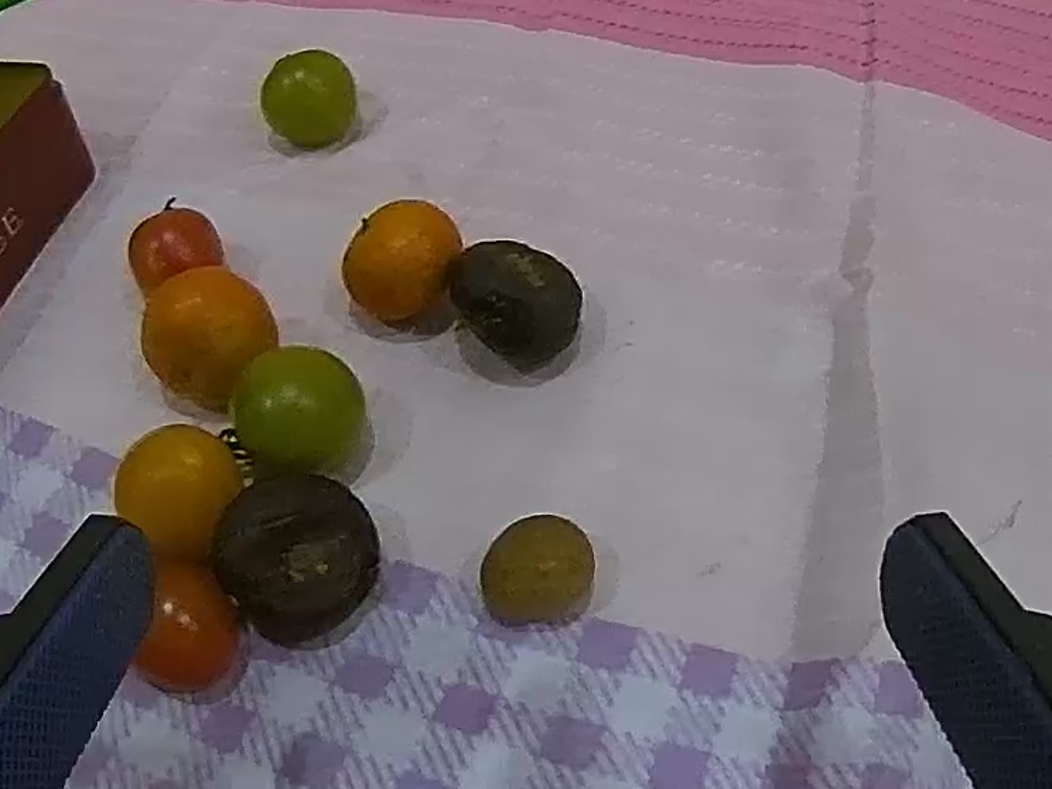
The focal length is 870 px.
1. If the gripper traveled in a straight line from the camera to each object, which trip would be shorter, the green fruit located at x=308, y=95 or the brownish-yellow round fruit located at x=174, y=478?
A) the green fruit
B) the brownish-yellow round fruit
B) the brownish-yellow round fruit
2. If you pan a magnifier downward starting at the photo's top edge, which of the green fruit located at x=308, y=95 or the brownish-yellow round fruit located at x=174, y=478 does it pass over first?
A) the brownish-yellow round fruit
B) the green fruit
B) the green fruit
3. Could the gripper sweep through the whole left half of the photo and hit the green fruit located at x=308, y=95?
A) no
B) yes
B) yes
